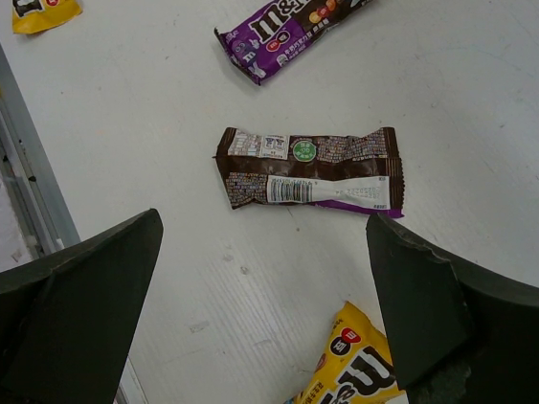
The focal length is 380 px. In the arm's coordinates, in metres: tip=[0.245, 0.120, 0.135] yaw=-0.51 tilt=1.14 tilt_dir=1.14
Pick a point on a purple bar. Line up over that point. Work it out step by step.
Purple bar: pixel (303, 11)
Where the gripper would land: (298, 245)
Error right in the picture: about 0.007 m
Error up in the picture: about 0.171 m
Picture right, in the arm's axes = (cos(yaw), sin(yaw)) = (cos(-0.51), sin(-0.51)) = (0.873, -0.488)
Picture up, in the arm's axes = (-sin(yaw), cos(yaw)) = (0.488, 0.873)
Move = error right * picture right + error up * picture up = 0.007 * (0.873, -0.488) + 0.171 * (0.488, 0.873) = (0.090, 0.146) m
New position = tip + move = (0.245, 0.120) + (0.090, 0.146) = (0.335, 0.266) m
Distance to move = sqrt(0.090^2 + 0.146^2) = 0.172 m
Lined up to begin with (within 0.02 m)? 0.172 >= 0.02, so no
